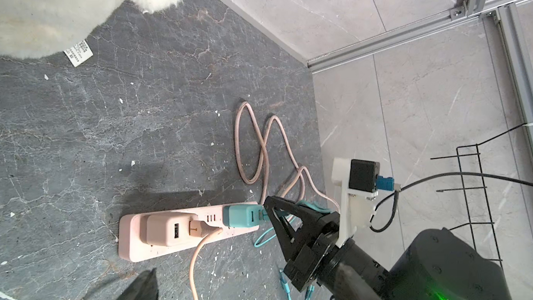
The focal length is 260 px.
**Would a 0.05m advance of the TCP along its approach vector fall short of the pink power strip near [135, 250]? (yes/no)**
Yes

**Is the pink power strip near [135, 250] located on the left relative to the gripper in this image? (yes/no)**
Yes

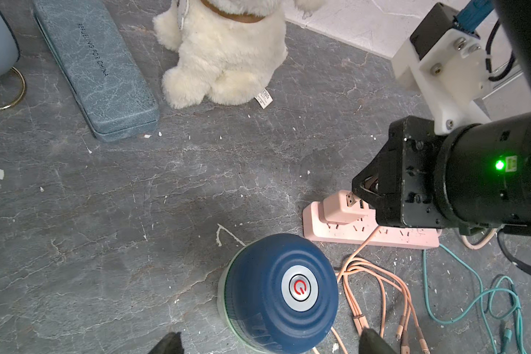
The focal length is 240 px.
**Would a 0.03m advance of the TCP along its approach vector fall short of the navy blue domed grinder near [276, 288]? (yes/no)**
Yes

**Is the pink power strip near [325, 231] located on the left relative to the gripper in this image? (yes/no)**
No

